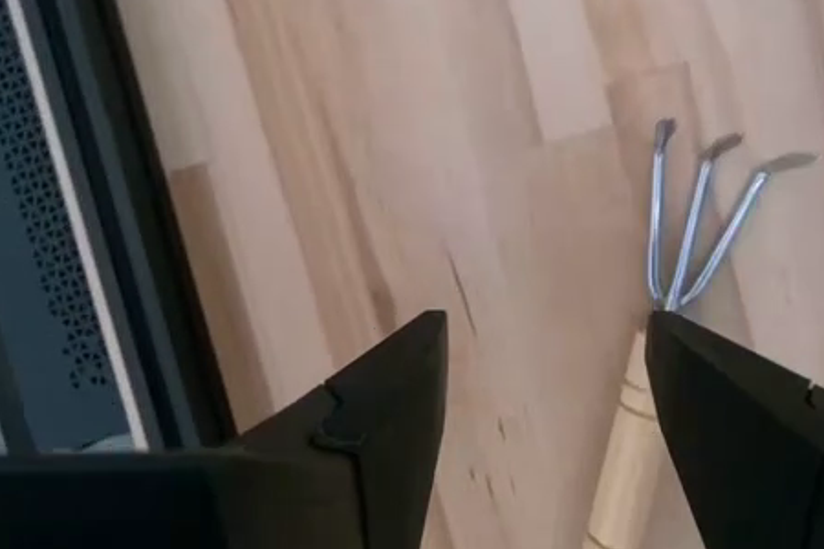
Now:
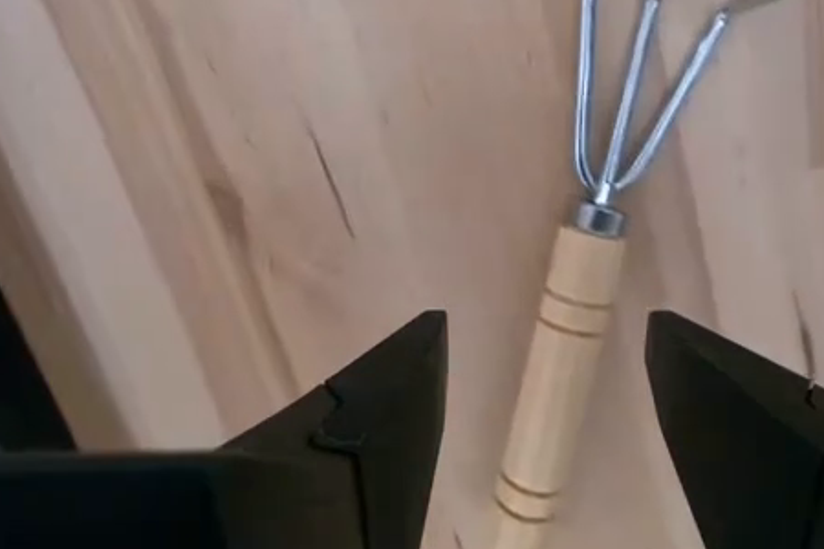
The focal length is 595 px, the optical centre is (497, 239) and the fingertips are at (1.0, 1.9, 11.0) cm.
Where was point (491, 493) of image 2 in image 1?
out of view
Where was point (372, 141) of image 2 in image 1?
[493, 261]
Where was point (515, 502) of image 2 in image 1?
out of view
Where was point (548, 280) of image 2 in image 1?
[626, 374]
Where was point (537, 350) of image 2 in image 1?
[617, 431]
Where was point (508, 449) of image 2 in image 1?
[593, 513]
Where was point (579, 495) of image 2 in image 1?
out of view
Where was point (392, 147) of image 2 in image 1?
[508, 266]
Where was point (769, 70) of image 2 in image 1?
[804, 214]
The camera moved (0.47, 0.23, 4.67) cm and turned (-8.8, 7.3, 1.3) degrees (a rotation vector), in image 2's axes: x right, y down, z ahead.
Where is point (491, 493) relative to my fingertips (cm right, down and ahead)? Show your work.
Same point in image 1: out of view, so can't triangulate
Depth by eye ≈ 16.8 cm
Right of the camera = (x - centre x) × depth / focal length = (491 - 497) × 16.8 / 595 = -0.2 cm
Down from the camera = (y - centre y) × depth / focal length = (493 - 239) × 16.8 / 595 = 7.2 cm
Offset = (right, down, depth) - fingertips = (-0.2, 7.2, 16.8) - (1.0, 1.9, 11.0) = (-1.2, 5.3, 5.8) cm
Would the fingertips close on that exact spot? no
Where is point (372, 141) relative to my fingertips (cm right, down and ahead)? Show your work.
Same point in image 1: (493, 261)
Lens distortion: small
Corrected for the turn = (493, 261) rotated by (8.8, -7.3, -1.3) degrees = (416, 170)
Shift in x = 416 - 372 = 44 px
Pixels from centre = 416 - 497 = -81 px
Depth = (focal length × move right - pixels from centre × move ahead) / shift = (595 × 0.47 - (-81) × 4.67) / 44 = (279.65 - (-378.27)) / 44 = 657.92 / 44 = 15.0 cm
Right of the camera = (x - centre x) × depth / focal length = (372 - 497) × 15.0 / 595 = -3.2 cm
Down from the camera = (y - centre y) × depth / focal length = (141 - 239) × 15.0 / 595 = -2.5 cm
Offset = (right, down, depth) - fingertips = (-3.2, -2.5, 15.0) - (1.0, 1.9, 11.0) = (-4.2, -4.4, 4.0) cm
Would the fingertips close on that exact spot? no
